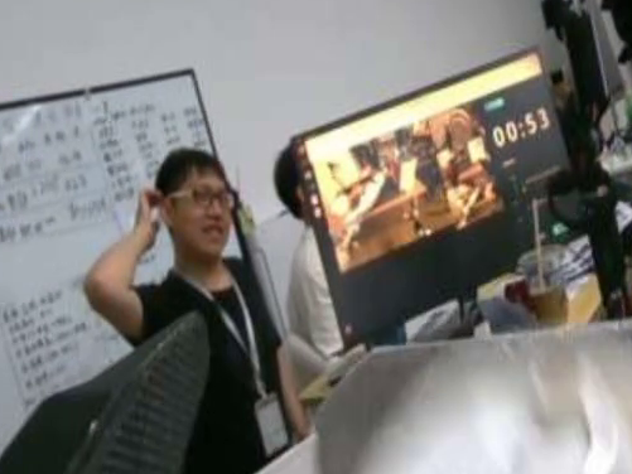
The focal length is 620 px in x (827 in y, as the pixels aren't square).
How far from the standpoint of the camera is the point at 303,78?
348.6 cm

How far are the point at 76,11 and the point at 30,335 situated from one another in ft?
3.401

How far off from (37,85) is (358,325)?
1.760 metres

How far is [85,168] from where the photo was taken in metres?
2.550

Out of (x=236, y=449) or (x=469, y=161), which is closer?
(x=469, y=161)

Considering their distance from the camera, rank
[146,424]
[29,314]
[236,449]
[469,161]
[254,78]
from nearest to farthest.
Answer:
[146,424]
[469,161]
[236,449]
[29,314]
[254,78]

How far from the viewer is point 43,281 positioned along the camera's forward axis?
7.781ft

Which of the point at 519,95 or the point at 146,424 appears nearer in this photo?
the point at 146,424

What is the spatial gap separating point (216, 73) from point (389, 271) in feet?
6.388

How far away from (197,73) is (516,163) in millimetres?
1956

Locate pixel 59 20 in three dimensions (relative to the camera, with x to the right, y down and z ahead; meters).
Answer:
(-1.015, -0.651, 2.667)

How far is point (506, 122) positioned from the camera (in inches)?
57.36

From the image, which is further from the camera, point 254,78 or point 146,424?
point 254,78

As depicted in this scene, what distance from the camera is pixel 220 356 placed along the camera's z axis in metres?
1.755

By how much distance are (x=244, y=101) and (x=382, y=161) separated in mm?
1895

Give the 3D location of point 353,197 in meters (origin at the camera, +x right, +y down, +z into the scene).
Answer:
(0.089, -0.066, 1.397)

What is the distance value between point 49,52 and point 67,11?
163 mm

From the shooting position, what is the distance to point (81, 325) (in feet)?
8.037

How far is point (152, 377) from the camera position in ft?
0.343

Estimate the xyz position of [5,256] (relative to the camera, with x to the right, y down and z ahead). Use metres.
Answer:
(-1.060, 0.054, 2.303)

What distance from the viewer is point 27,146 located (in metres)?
2.418

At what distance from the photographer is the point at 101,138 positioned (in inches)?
103.16

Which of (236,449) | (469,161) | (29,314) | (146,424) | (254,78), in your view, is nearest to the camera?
(146,424)
